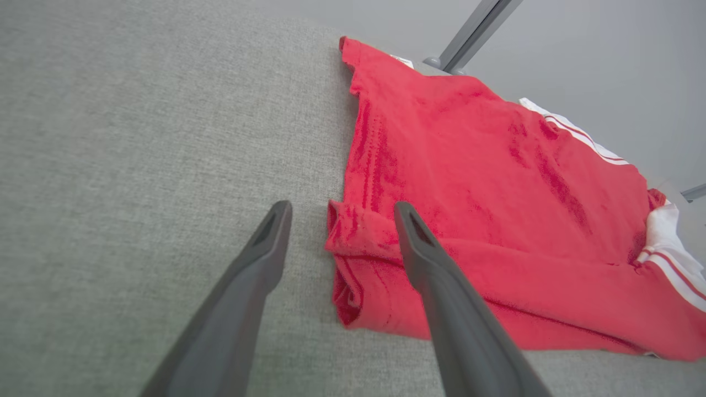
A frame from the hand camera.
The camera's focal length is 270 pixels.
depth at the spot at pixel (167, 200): 116 mm
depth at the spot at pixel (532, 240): 188 mm
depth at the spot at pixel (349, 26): 514 mm
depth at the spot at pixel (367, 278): 125 mm
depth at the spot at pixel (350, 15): 498 mm
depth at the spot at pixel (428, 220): 158 mm
